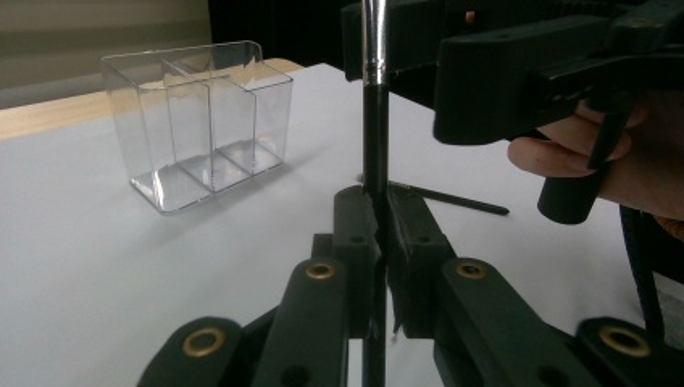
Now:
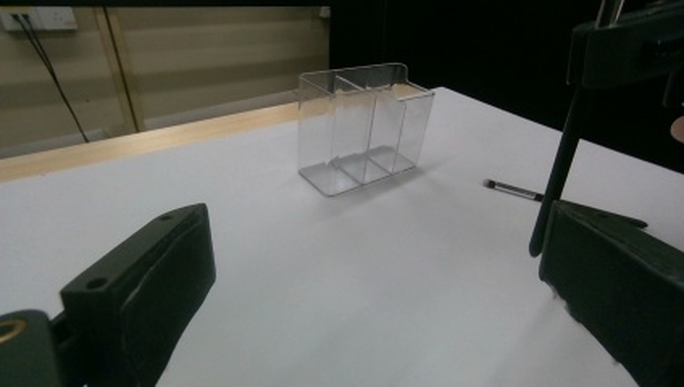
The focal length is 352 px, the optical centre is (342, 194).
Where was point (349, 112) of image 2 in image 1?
[171, 109]
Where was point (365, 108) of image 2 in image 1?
[200, 102]
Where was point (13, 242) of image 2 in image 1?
out of view
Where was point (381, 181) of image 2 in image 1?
[239, 185]
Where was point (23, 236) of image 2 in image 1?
out of view
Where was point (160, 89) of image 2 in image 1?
out of view
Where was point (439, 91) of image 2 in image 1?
[316, 69]
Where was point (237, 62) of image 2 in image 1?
[95, 24]
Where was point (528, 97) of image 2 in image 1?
[414, 72]
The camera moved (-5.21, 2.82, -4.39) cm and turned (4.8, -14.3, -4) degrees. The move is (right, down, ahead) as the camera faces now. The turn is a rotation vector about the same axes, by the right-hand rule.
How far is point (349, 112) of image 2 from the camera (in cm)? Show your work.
Same point in image 1: (171, 109)
Lens distortion: small
Without the rotation = (171, 109) rotated by (-4.8, 14.3, 4) degrees = (276, 138)
Parallax in x = 276 - 349 = -73 px
Pixels from centre = 276 - 342 = -66 px
Depth = (focal length × move right - pixels from centre × move ahead) / parallax = (352 × (-5.21) - (-66) × (-4.39)) / (-73) = (-1833.92 - 289.74) / (-73) = -2123.66 / (-73) = 29.1 cm
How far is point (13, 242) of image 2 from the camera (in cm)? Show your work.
Same point in image 1: out of view, so can't triangulate
Depth by eye ≈ 25.1 cm
